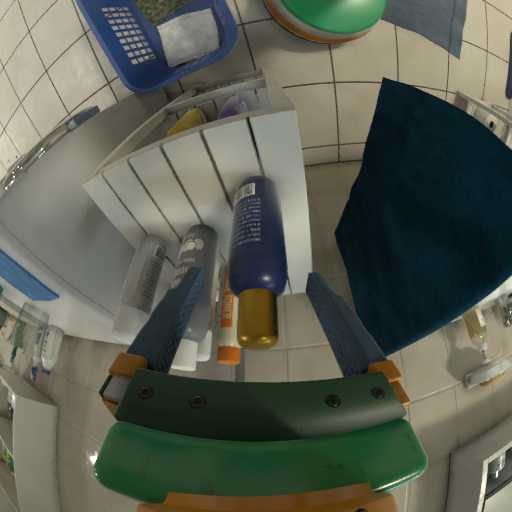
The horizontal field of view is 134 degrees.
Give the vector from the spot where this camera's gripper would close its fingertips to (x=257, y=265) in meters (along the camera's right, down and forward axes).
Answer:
(0.002, -0.012, -0.011)

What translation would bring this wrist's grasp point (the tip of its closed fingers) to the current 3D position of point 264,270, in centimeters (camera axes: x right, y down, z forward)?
(0.7, -0.8, -1.2)

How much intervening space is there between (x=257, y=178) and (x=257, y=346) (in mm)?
166

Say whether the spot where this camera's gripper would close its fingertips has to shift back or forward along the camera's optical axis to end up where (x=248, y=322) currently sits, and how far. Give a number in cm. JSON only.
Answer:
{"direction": "back", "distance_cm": 2.6}

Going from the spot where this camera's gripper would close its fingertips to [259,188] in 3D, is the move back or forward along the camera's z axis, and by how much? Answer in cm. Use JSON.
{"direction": "forward", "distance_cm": 4.3}

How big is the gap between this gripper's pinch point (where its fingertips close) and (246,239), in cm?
3.2

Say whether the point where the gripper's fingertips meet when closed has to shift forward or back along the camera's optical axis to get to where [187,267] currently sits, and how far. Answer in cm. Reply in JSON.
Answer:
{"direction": "forward", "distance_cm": 7.7}

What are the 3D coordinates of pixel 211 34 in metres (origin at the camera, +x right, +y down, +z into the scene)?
(-0.166, -0.826, 0.500)

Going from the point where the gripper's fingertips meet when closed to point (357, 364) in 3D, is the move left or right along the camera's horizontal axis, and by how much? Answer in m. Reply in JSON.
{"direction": "right", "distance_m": 0.043}

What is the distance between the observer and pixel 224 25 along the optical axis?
429mm

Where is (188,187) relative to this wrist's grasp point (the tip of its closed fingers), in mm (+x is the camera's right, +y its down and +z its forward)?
(-79, -100, 74)

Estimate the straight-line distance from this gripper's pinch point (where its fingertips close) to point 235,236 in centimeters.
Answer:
4.1

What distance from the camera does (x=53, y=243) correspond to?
0.897 feet

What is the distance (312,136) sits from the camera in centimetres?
87.9

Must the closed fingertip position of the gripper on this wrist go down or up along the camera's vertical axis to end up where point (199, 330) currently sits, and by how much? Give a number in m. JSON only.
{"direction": "down", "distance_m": 0.058}

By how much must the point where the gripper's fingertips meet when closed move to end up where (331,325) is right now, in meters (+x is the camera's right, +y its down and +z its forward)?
(0.042, 0.020, -0.056)

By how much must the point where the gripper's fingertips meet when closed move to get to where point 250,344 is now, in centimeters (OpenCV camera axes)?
(-0.3, 4.0, -3.1)

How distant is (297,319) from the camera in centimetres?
58.0

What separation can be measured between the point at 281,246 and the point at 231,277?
0.05 meters

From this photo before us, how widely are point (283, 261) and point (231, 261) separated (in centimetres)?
4.1
